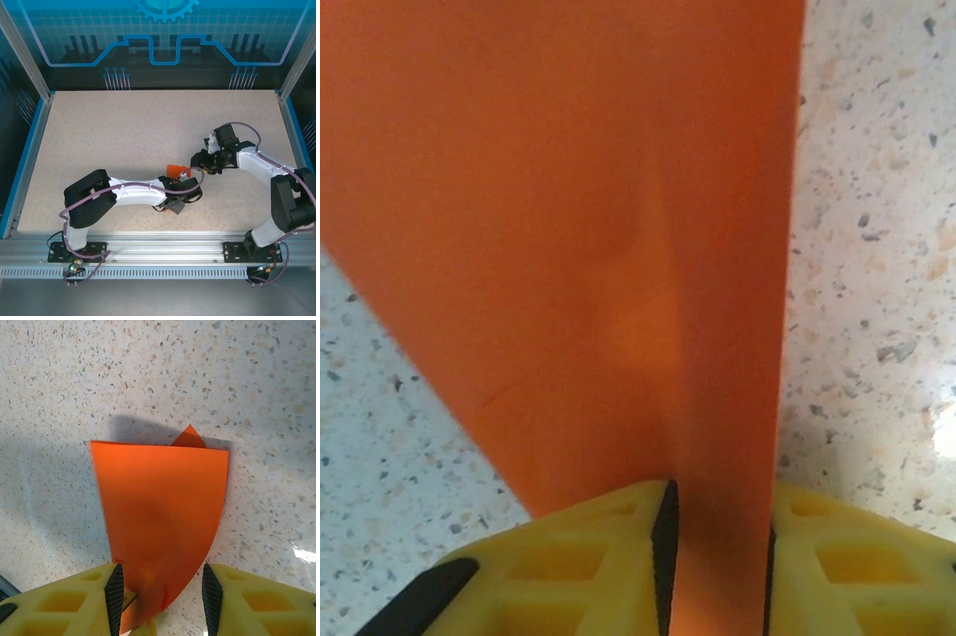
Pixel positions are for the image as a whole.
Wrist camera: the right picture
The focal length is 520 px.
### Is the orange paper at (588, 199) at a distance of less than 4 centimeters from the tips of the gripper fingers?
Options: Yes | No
No

